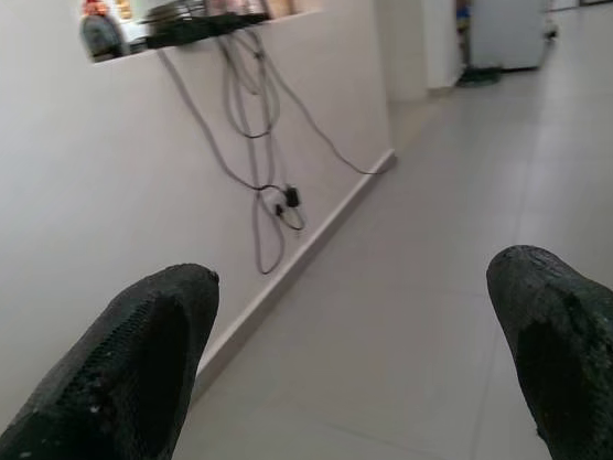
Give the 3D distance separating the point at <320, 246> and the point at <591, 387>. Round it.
The Euclidean distance from the point at <320, 246> to the point at <591, 387> measures 57in.

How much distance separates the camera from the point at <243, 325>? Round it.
Relative to the camera, the point at <243, 325> sits at a depth of 47in.

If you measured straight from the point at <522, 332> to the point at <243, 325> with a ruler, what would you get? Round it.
The real-world distance between the point at <522, 332> and the point at <243, 325> is approximately 46in.

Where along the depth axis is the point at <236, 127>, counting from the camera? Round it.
Relative to the camera, the point at <236, 127> sits at a depth of 44in.

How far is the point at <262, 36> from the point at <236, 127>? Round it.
Between the point at <262, 36> and the point at <236, 127>, the distance is 10in.

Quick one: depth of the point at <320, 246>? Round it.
The image puts the point at <320, 246> at a depth of 59in.

